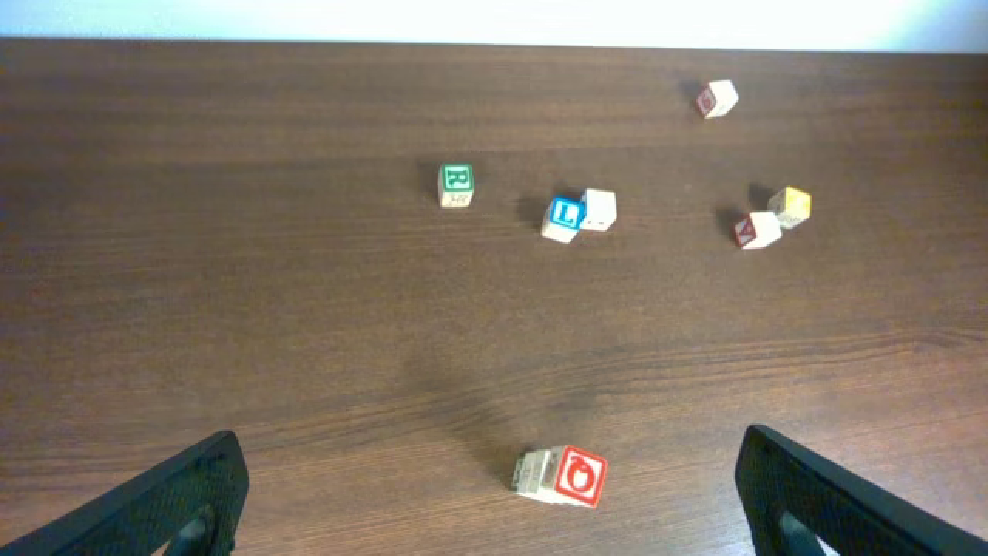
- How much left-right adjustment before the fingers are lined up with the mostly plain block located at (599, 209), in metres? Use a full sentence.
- The lateral move that lines the hand up with the mostly plain block located at (599, 209) is 0.103 m right.
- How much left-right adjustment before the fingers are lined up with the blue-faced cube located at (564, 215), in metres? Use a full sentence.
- The lateral move that lines the hand up with the blue-faced cube located at (564, 215) is 0.066 m right.
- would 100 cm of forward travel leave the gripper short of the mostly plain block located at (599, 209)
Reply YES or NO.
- NO
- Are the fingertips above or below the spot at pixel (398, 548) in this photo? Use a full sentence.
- In the photo, the fingertips are above the spot at pixel (398, 548).
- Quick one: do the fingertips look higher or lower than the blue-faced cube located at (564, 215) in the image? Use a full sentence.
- In the image, the fingertips appear lower than the blue-faced cube located at (564, 215).
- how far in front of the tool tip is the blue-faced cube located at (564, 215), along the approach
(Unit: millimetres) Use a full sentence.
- Along the gripper's pointing direction, the blue-faced cube located at (564, 215) lies ahead of the fingertips by 394 mm.
